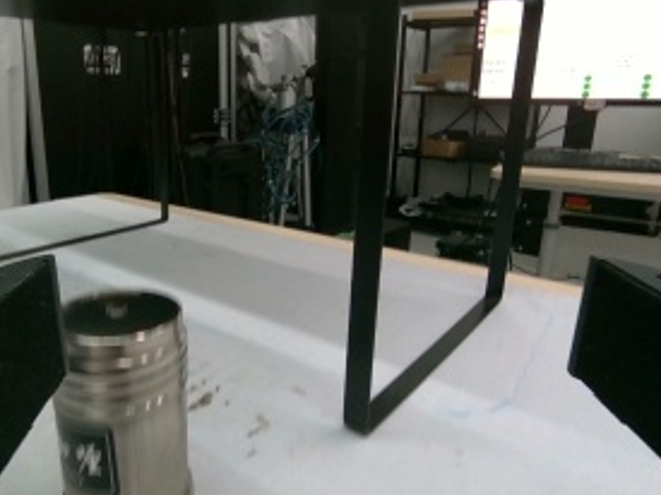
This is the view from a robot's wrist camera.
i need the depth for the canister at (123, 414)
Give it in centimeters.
13.9

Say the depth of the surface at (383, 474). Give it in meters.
0.208

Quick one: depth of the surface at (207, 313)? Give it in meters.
0.342

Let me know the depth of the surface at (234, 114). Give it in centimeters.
274.1

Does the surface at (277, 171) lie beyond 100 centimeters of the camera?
Yes.

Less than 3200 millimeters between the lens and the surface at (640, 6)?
Yes.

